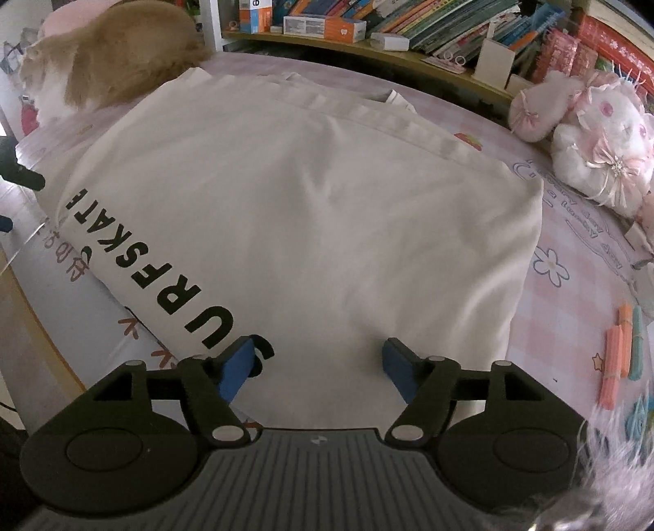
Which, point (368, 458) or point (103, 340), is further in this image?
point (103, 340)

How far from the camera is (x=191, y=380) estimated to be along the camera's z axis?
7.7 cm

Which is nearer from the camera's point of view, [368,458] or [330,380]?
[368,458]

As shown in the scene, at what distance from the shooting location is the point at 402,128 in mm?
281

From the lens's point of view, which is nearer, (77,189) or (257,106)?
(77,189)

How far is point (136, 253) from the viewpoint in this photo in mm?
198

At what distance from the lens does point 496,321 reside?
0.161 m

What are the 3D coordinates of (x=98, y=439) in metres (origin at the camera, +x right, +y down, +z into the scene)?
(-0.046, 0.035, 0.044)

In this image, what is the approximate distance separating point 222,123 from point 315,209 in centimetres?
17.2

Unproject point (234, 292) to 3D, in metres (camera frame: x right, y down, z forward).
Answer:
(-0.050, 0.013, 0.183)

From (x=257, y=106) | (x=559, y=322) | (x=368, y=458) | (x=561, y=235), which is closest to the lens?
(x=368, y=458)

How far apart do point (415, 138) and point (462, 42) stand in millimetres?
283

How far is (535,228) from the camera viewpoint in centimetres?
19.6

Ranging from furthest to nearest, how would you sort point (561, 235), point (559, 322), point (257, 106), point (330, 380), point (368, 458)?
point (257, 106)
point (561, 235)
point (559, 322)
point (330, 380)
point (368, 458)

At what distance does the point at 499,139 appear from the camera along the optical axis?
320mm

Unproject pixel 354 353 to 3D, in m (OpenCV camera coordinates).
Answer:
(0.021, 0.045, 0.163)

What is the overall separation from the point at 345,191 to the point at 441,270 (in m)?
0.097

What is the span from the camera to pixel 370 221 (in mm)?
217

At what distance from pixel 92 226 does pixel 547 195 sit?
1.501ft

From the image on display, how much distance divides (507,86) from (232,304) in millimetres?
479

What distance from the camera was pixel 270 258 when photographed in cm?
19.7

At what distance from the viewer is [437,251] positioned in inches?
7.77

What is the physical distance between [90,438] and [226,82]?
436 mm
